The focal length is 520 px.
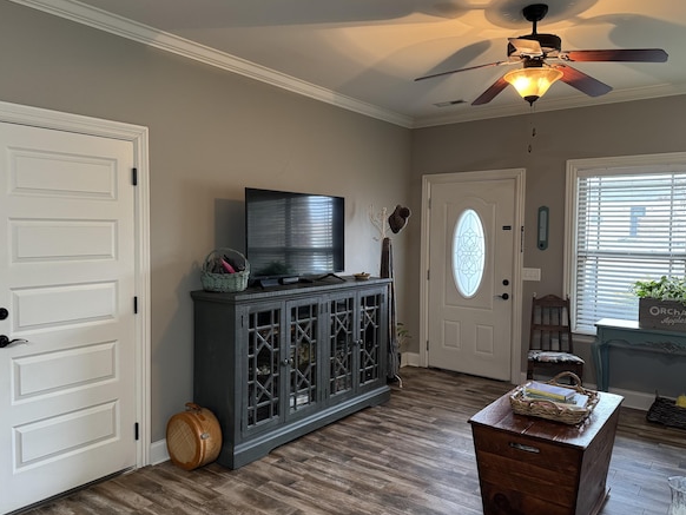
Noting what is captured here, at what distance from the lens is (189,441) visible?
10.6ft

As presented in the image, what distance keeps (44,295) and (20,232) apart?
0.36 m

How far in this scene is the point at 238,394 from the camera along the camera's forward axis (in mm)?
3312

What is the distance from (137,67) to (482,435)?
2.91 meters

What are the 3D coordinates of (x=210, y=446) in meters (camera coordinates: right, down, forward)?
(-0.83, 1.17, 3.24)

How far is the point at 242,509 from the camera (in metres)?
2.82

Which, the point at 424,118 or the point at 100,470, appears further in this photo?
the point at 424,118

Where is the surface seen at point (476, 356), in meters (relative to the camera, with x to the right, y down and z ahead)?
(1.40, 1.03, 5.49)

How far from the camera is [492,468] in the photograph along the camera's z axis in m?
2.65

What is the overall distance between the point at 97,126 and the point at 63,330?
1175 mm

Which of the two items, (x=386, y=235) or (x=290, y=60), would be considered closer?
(x=290, y=60)

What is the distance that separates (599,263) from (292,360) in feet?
9.83

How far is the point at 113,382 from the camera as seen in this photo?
10.3 ft

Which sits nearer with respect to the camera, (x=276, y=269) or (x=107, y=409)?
(x=107, y=409)

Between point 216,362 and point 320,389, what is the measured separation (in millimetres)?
922

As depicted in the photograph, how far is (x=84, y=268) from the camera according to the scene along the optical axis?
297 cm

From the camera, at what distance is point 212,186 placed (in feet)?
12.0

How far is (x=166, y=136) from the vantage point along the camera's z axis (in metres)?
3.36

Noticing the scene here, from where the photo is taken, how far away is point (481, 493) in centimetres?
274

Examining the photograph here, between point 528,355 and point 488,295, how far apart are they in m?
0.82

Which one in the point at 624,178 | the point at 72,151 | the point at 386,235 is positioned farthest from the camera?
the point at 386,235

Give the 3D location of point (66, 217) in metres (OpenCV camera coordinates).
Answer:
(-1.53, -0.22, 2.86)

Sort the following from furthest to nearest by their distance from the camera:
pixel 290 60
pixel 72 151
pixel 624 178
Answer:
pixel 624 178 → pixel 290 60 → pixel 72 151
